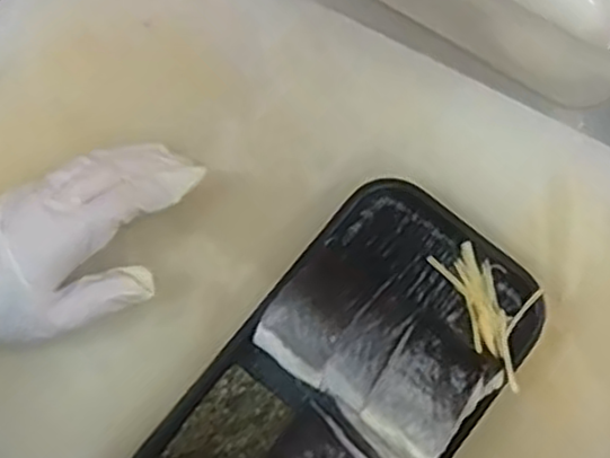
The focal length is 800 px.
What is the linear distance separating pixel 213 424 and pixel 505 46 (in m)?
0.278

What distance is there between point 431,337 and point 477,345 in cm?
2.7

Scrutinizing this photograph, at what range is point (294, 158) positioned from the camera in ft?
1.663

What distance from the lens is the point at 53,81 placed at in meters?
0.526

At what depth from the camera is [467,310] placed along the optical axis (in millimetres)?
446

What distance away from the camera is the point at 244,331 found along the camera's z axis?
459 millimetres

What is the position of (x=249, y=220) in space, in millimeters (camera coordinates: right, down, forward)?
(-33, -6, 497)

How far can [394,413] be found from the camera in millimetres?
425

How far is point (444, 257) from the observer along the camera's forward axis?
45.9 cm

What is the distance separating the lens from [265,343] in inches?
17.89

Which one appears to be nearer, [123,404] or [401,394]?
[401,394]

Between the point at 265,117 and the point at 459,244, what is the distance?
0.494 ft

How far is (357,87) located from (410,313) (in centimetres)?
15.2

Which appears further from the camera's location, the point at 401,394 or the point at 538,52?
the point at 538,52

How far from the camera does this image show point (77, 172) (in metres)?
0.478

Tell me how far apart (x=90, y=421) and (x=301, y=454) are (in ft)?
0.434

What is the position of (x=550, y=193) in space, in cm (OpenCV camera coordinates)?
(14.9, -2.1, 47.5)

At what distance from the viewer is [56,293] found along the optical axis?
46.8 centimetres

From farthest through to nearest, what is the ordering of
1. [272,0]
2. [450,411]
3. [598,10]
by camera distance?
[272,0] → [598,10] → [450,411]

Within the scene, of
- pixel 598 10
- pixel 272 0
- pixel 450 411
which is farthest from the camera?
pixel 272 0

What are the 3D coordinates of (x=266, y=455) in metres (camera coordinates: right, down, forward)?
(-0.019, 0.118, 0.442)

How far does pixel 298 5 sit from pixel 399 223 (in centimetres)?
17.0
